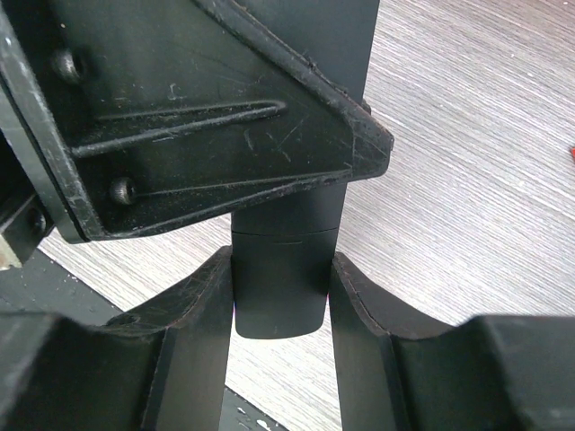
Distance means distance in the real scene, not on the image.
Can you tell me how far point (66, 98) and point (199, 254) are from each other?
26.4 cm

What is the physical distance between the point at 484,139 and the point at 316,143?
257 millimetres

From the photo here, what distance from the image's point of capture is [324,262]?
133 millimetres

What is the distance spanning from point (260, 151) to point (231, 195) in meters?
0.014

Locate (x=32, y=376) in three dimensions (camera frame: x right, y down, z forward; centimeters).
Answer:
(-2.6, 1.7, 3.6)

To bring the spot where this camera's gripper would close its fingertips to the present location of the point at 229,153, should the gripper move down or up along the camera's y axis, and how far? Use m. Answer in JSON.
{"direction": "up", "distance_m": 0.034}

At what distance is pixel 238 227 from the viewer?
0.118 meters

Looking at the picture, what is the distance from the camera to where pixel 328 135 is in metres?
0.094

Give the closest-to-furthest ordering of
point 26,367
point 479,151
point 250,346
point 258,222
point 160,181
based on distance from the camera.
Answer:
point 26,367
point 160,181
point 258,222
point 479,151
point 250,346

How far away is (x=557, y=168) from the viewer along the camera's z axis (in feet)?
0.938

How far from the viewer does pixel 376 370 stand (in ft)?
0.229

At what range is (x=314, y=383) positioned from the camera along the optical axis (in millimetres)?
310

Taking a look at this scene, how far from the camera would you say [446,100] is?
0.298 m

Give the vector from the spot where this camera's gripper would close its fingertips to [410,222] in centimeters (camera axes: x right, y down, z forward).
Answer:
(10.6, -1.2, 15.1)

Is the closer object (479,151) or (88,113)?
(88,113)

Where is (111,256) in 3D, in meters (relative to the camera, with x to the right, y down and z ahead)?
(-0.171, 0.040, 0.337)

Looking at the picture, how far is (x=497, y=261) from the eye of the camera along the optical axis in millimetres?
291

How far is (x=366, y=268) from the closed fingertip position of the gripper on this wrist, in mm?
173

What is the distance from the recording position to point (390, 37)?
11.99 inches

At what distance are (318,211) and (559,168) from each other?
27.4cm

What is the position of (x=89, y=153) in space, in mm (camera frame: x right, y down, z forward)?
(-42, -13, 74)

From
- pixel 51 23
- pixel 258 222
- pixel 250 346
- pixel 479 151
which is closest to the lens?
pixel 51 23

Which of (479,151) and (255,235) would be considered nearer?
(255,235)

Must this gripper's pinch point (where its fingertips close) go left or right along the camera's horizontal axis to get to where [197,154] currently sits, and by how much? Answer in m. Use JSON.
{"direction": "left", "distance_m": 0.021}

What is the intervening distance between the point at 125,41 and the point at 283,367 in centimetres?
29.8

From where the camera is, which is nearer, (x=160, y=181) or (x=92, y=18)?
(x=92, y=18)

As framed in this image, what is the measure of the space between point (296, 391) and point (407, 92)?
0.918 feet
